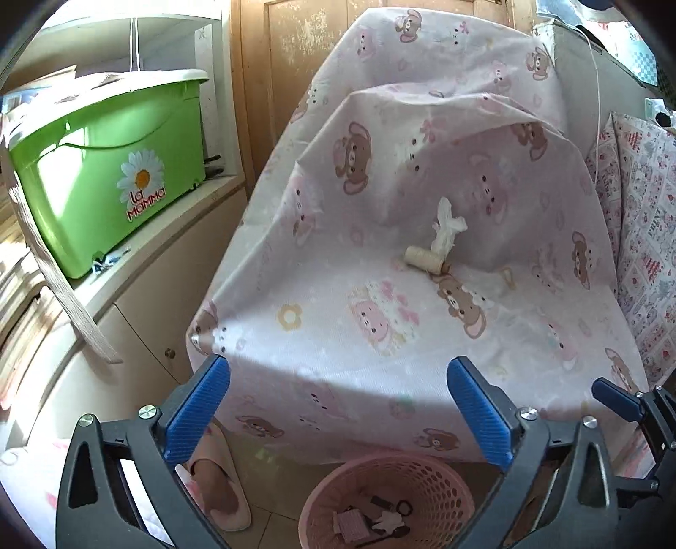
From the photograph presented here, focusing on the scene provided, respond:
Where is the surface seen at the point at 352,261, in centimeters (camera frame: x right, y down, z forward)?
(2.0, -2.4, 30.7)

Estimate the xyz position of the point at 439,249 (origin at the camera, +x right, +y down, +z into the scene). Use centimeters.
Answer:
(12.7, -4.0, 29.9)

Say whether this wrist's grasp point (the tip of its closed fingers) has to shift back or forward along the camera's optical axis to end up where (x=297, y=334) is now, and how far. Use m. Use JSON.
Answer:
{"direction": "forward", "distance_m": 0.101}

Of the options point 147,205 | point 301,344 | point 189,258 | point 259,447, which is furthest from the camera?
point 259,447

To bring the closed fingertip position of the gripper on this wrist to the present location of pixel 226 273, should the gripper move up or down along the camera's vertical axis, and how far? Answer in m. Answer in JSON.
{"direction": "up", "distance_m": 0.045}

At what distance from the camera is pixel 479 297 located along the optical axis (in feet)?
0.82

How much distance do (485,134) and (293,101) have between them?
21.83 inches

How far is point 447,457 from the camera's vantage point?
0.907 ft

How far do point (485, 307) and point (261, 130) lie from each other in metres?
0.72

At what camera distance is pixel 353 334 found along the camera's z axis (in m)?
0.23

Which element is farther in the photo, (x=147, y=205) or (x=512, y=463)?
(x=147, y=205)

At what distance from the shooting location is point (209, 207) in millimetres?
488

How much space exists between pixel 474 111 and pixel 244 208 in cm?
56.7

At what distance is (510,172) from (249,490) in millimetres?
737

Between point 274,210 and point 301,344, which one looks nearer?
point 301,344

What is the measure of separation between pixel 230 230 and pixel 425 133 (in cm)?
48.9

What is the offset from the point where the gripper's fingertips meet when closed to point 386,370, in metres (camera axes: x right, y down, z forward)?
(0.041, 0.037, 0.070)

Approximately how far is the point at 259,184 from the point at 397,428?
373mm

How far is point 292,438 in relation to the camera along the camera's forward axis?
0.37m

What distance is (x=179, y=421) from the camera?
62 millimetres

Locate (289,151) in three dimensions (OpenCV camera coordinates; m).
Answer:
(-0.071, -0.195, 0.350)

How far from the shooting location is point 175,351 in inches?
16.98

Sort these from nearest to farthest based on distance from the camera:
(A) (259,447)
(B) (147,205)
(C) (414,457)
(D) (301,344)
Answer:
(D) (301,344), (C) (414,457), (B) (147,205), (A) (259,447)

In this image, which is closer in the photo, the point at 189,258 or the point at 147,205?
the point at 147,205

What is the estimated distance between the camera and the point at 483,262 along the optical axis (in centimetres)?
29.4

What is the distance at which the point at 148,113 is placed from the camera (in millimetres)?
286

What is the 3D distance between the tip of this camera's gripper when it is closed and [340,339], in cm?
9.7
